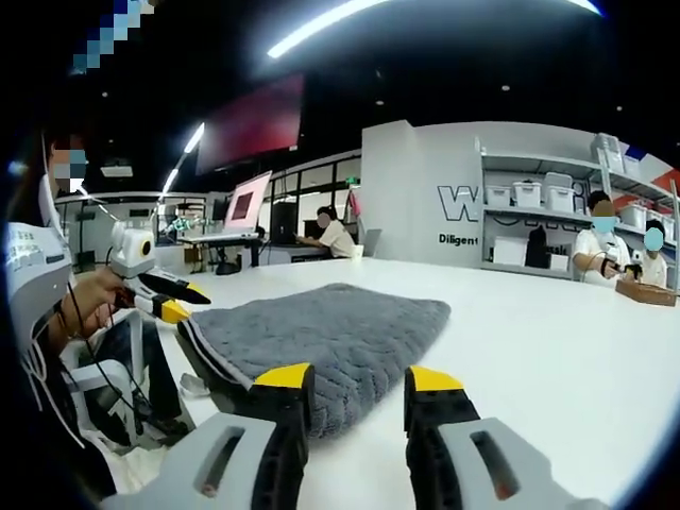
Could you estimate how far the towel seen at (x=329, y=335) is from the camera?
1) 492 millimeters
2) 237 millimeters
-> 2)
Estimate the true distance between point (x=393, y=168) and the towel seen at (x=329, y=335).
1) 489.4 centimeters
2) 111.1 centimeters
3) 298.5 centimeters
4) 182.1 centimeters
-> 3)
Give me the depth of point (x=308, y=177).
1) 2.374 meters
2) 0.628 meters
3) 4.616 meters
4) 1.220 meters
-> 3)
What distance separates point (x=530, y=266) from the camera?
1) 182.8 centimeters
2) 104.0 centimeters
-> 1)
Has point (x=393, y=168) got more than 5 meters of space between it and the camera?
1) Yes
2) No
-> 2)
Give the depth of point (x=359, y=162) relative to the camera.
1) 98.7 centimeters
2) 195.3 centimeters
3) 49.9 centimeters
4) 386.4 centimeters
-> 4)
